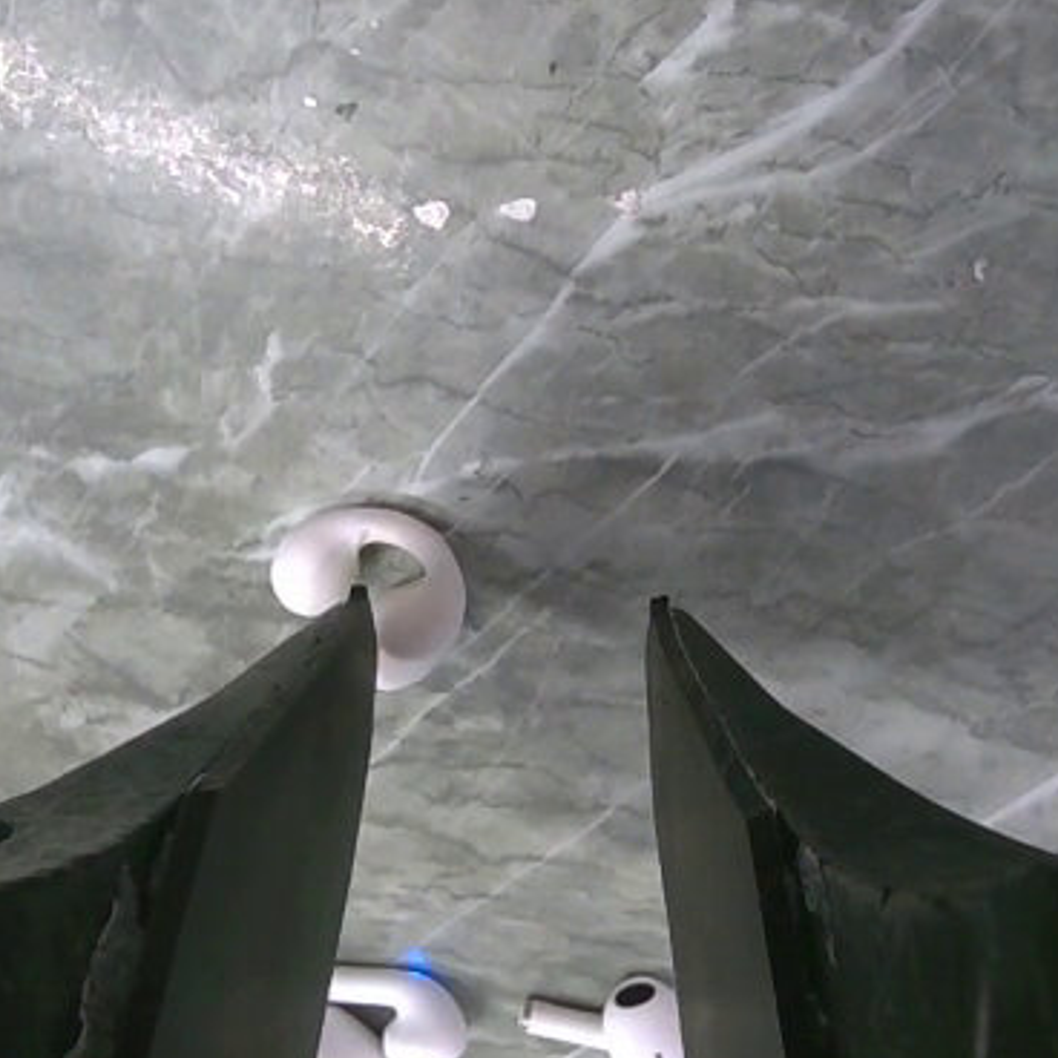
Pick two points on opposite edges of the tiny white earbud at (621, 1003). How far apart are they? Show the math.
True size: about 1.4 cm
Opposite edges: (599, 1048), (635, 976)
Apparent size = sqrt((635 - 599)^2 + (1048 - 976)^2) = 80 px
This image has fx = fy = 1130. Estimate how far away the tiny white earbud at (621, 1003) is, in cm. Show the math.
Depth = focal length * true size / apparent size = 1130 * 1.4 / 80 = 19.8 cm
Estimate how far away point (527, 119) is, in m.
0.133
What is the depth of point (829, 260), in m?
0.137
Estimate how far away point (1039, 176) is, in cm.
12.9
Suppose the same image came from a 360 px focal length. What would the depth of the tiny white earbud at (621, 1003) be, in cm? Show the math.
Depth = focal length * true size / apparent size = 360 * 1.4 / 80 = 6.3 cm
